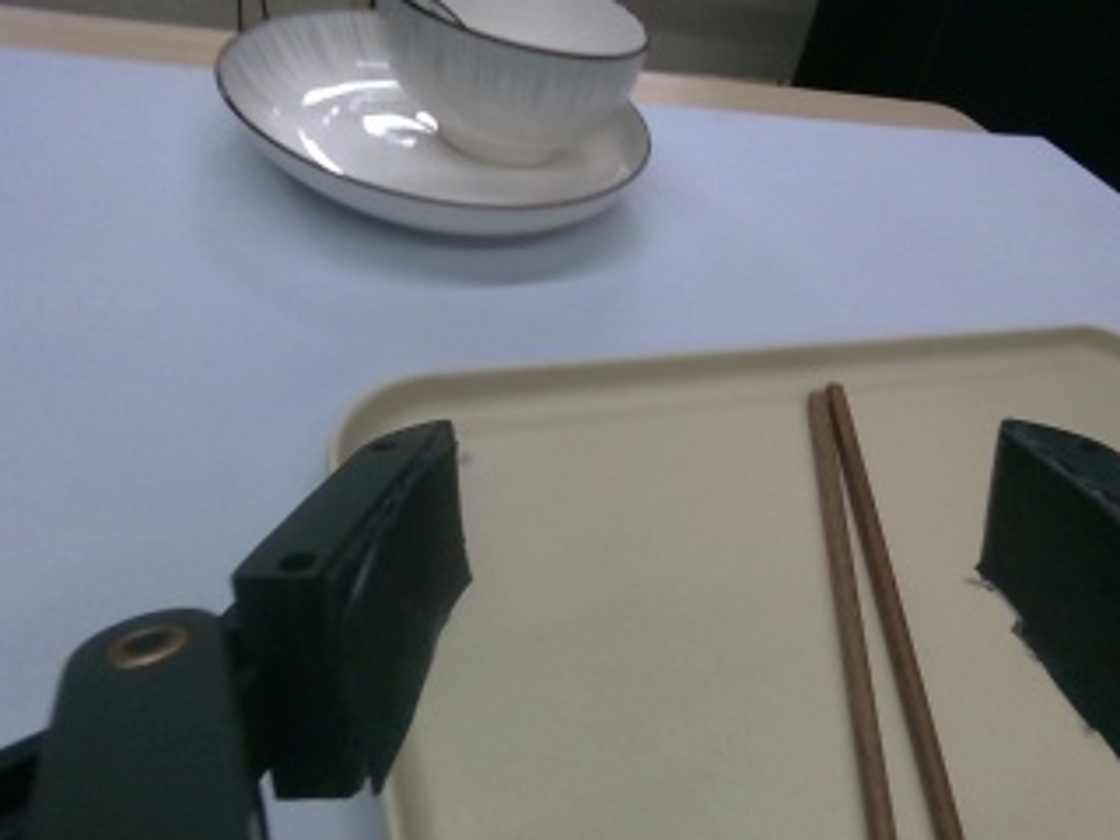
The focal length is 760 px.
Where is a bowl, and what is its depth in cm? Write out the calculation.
Pixel: (519, 68)
Edges: (411, 84), (631, 84)
Size in pixels = 631 - 411 = 220 px
Physical size ≈ 9.0 cm
Depth = focal length * physical size / size in pixels = 760 * 9.0 / 220 = 31.1 cm
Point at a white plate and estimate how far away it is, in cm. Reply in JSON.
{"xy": [337, 124], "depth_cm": 33.4}
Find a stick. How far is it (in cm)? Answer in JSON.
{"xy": [824, 439], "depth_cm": 27.5}
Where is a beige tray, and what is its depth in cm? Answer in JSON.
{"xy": [631, 708], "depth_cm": 18.8}
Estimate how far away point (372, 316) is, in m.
0.27
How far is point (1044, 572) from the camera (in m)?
0.09
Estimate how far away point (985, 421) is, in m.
0.32
